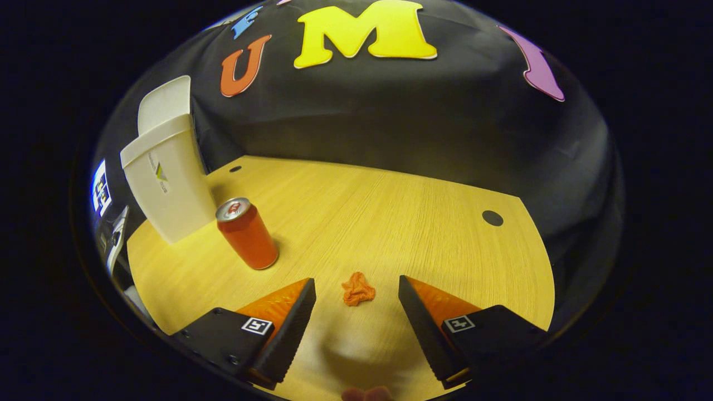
Looking at this photo, would you say the surface at <338, 277> is nearer to the camera than the surface at <472, 144>? True or false?
=> True
Range to the surface at <448, 141> in inches?
=> It's 13.7 inches away.
camera to the surface at <403, 92> longer than camera to the surface at <234, 234>? True or false?
=> True
